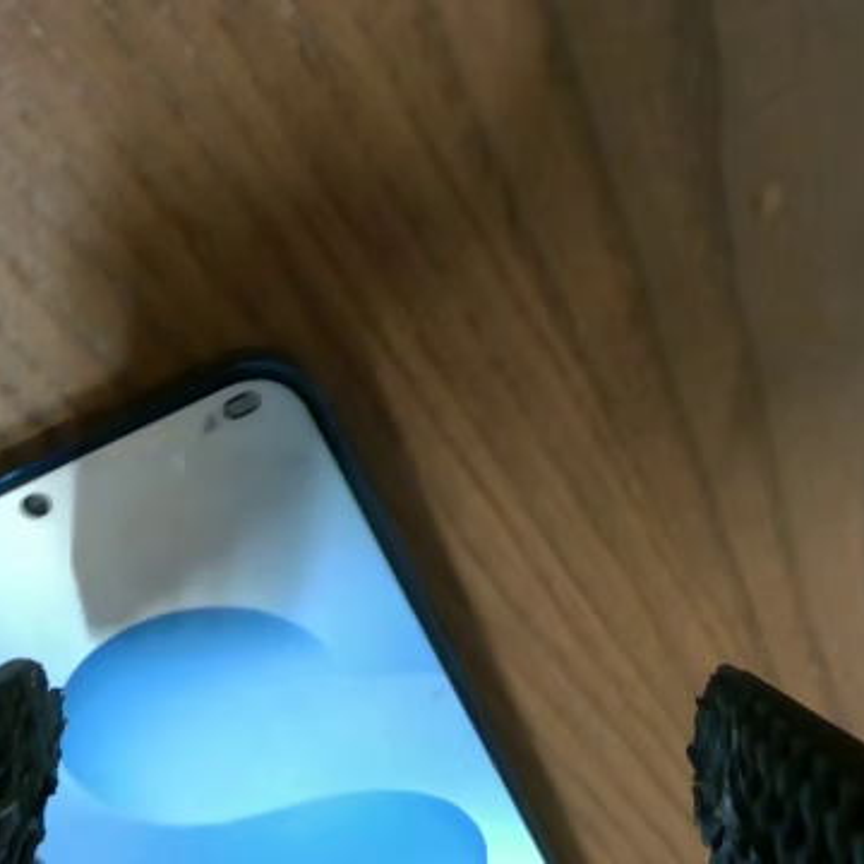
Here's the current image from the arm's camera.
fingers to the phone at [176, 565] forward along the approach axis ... 2.1 cm.
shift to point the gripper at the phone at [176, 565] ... Left 2.9 cm, then up 0.6 cm.
